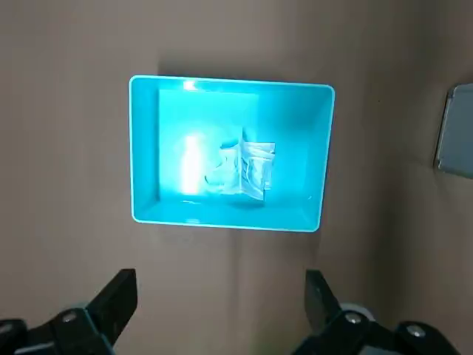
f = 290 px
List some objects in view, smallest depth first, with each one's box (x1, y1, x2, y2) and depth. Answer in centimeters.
- clear plastic bag: [205, 138, 275, 200]; 55.2 cm
- blue plastic bin: [129, 75, 335, 231]; 55.7 cm

